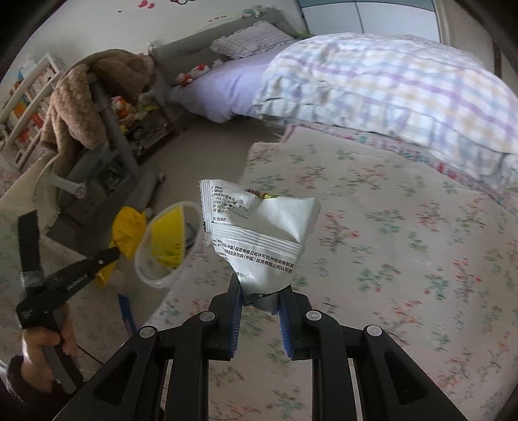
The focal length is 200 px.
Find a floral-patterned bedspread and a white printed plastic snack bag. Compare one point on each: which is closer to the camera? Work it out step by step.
Floral-patterned bedspread: at (411, 252), depth: about 19.5 cm
White printed plastic snack bag: at (259, 231), depth: about 9.9 cm
Compare the depths: 9.9 < 19.5
Answer: white printed plastic snack bag
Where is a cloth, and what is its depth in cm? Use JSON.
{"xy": [364, 97], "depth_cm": 26.6}
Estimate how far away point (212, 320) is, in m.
0.071
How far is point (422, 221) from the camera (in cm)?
20.6
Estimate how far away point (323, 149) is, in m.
0.325
